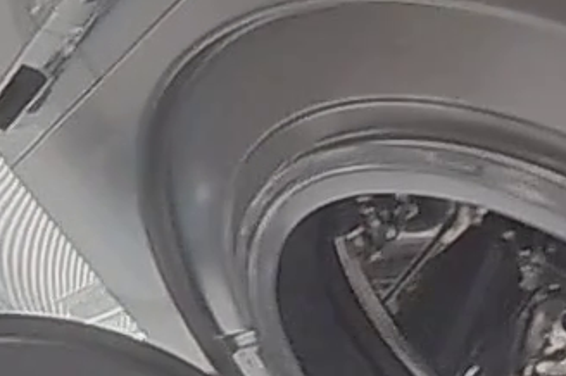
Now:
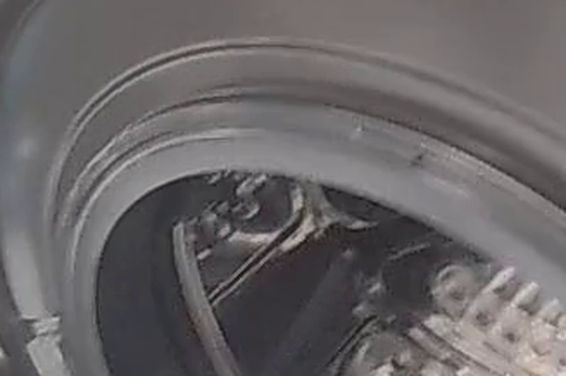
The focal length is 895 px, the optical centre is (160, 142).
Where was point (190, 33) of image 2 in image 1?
[303, 101]
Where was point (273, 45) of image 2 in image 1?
[363, 102]
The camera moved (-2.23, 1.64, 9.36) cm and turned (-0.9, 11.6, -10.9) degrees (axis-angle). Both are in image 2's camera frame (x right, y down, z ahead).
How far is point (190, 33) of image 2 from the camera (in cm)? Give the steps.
In image 1: (303, 101)
Lens distortion: small
Corrected for the turn = (303, 101) rotated by (0.9, -11.6, 10.9) degrees = (128, 98)
Parallax in y = 98 − 33 = 65 px
Pixels from centre = 98 − 142 = -44 px
Depth = (focal length × move down − pixels from centre × move ahead) / parallax = (895 × 1.64 − (-44) × 9.36) / 65 = (1467.8 − (-411.84)) / 65 = 1879.64 / 65 = 28.9 cm
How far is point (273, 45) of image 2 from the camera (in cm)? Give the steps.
In image 1: (363, 102)
Lens distortion: small
Corrected for the turn = (363, 102) rotated by (0.9, -11.6, 10.9) degrees = (185, 110)
Parallax in x = 185 − 273 = -88 px
Pixels from centre = 185 − 160 = 25 px
Depth = (focal length × move right − pixels from centre × move ahead) / parallax = (895 × (-2.23) − 25 × 9.36) / (-88) = (-1995.85 − 234) / (-88) = -2229.85 / (-88) = 25.3 cm
